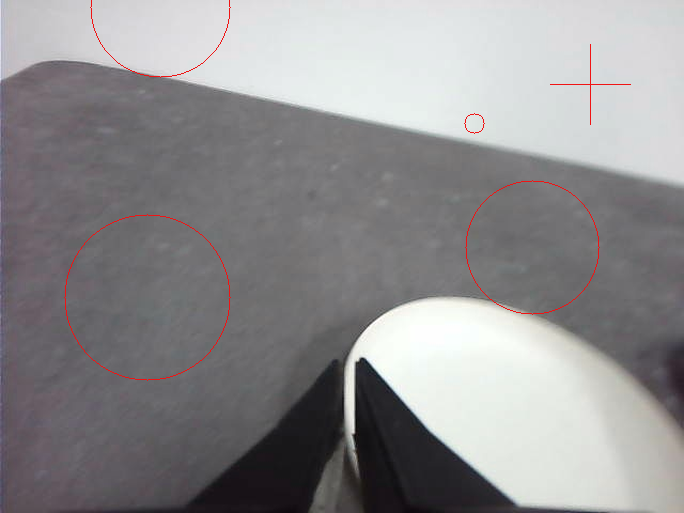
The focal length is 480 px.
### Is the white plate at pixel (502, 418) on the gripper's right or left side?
That's right.

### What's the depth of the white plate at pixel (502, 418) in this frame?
Its depth is about 296 millimeters.

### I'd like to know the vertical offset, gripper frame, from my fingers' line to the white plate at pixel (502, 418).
You need 125 millimeters down.

